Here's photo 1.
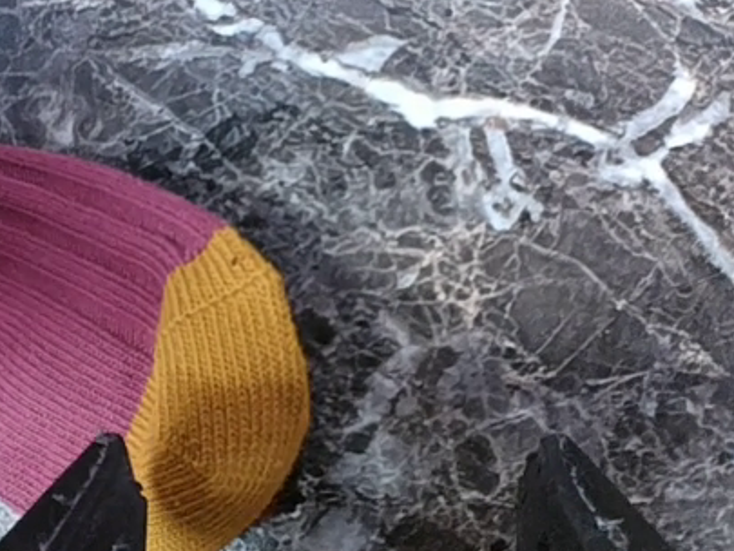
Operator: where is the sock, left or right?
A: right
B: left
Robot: B
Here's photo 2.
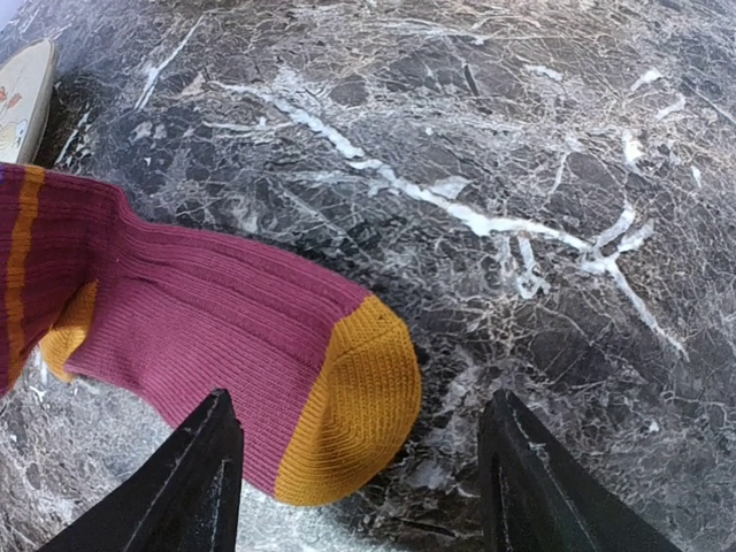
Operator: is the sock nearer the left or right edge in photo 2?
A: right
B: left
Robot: B
